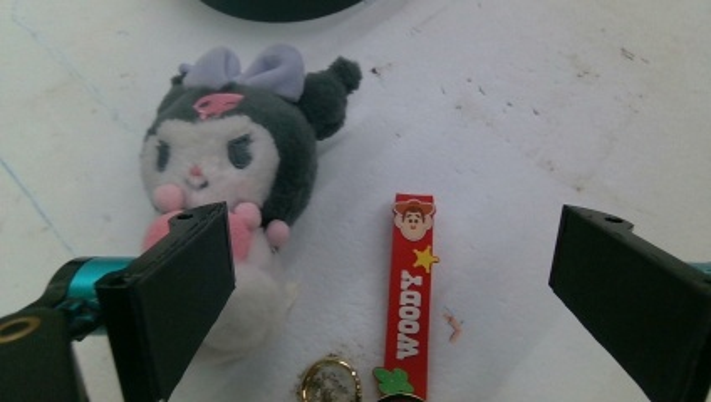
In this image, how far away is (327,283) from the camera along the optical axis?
150mm

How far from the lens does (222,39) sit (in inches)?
8.33

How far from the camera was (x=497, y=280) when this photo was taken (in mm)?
152

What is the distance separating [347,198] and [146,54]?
0.485 feet

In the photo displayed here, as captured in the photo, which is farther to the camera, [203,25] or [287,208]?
[203,25]

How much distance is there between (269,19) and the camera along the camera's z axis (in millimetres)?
215

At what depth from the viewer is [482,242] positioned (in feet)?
0.520

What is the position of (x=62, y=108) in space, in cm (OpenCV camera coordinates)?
(-15.3, -4.9, 19.0)

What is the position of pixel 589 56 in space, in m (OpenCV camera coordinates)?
(0.136, -0.083, 0.208)

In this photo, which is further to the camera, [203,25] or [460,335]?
[203,25]

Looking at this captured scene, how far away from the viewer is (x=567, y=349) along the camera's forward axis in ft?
0.464

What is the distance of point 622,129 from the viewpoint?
0.185m

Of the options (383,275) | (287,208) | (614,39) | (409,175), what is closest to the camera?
(287,208)

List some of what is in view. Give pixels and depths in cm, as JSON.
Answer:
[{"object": "red strap", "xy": [409, 288], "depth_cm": 14.2}, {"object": "plush toy", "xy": [227, 158], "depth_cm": 11.9}]

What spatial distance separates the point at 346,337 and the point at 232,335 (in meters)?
0.054

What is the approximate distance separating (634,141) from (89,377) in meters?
0.258

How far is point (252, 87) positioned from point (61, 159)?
0.378 ft

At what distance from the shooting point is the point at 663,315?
0.213 feet
